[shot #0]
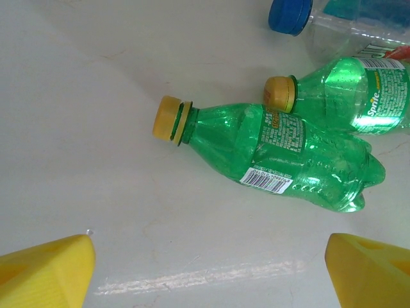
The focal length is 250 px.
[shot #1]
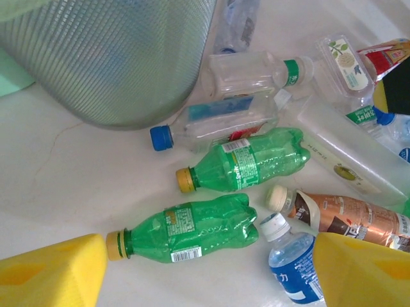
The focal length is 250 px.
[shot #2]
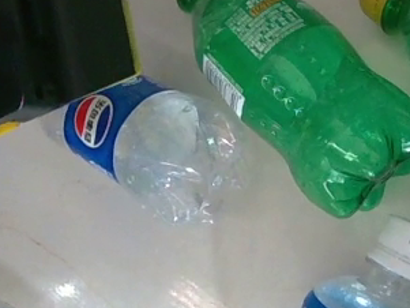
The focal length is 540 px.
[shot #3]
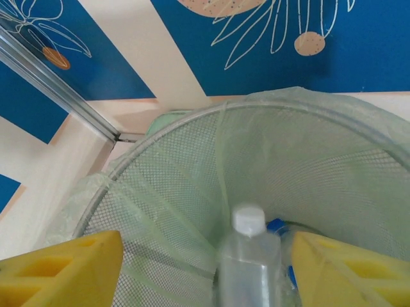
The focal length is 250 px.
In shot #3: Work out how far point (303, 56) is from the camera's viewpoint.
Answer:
32.5 centimeters
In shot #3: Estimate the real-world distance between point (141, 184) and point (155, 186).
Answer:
1.8 centimeters
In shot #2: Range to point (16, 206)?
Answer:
36.9 centimeters
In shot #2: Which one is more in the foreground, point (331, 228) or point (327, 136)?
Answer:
point (327, 136)
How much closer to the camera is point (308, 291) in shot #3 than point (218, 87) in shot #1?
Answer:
23.5 centimeters
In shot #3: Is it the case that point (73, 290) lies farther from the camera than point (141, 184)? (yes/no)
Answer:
no
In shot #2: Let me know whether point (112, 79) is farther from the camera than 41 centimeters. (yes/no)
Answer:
no
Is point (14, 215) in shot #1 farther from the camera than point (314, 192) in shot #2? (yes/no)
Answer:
yes
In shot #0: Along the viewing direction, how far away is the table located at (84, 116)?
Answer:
19.1 centimeters
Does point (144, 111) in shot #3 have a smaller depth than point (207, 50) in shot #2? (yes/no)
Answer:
no
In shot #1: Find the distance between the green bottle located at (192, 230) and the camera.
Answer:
25.3 centimeters
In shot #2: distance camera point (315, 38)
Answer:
22.5 centimeters
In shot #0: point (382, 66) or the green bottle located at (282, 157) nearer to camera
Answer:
the green bottle located at (282, 157)
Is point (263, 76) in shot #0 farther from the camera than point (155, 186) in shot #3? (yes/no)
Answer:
no
